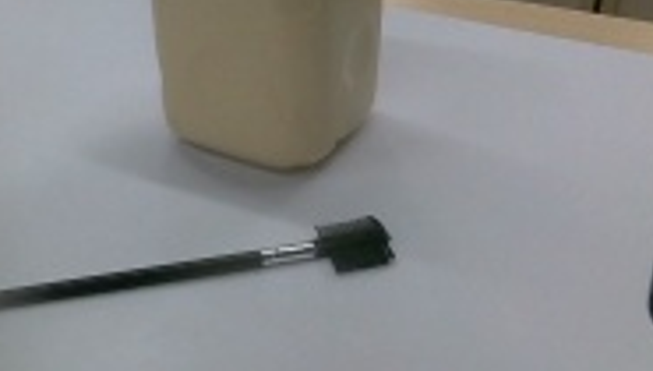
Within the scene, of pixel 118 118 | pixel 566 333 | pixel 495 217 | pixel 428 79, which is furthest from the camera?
pixel 428 79

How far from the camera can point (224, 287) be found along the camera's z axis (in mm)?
275

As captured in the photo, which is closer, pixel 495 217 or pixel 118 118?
pixel 495 217

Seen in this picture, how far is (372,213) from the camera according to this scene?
0.315 m

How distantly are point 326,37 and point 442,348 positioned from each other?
12.3 cm

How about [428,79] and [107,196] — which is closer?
[107,196]

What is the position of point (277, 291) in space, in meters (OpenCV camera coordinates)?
(-0.018, 0.037, 0.275)

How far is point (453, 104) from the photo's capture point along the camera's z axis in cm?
39.4

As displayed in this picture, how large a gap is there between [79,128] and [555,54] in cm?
26.3

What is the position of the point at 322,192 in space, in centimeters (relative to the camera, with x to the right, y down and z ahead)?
(-0.2, 0.3, 32.6)

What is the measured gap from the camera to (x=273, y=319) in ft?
0.863

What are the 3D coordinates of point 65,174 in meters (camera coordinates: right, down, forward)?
(-0.116, -0.004, 0.330)

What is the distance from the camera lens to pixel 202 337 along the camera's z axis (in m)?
0.255

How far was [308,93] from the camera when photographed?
31.0 cm

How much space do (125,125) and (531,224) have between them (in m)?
0.190

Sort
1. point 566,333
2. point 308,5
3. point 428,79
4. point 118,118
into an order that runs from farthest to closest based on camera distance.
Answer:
point 428,79 > point 118,118 > point 308,5 > point 566,333

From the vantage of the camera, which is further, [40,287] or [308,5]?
[308,5]

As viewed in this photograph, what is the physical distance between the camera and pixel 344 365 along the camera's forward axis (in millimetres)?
248

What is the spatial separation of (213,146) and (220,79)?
38 millimetres

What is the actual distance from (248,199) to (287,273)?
4.9 centimetres

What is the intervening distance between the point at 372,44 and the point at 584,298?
134 millimetres

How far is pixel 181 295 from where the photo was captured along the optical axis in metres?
0.271

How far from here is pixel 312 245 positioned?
0.960 feet
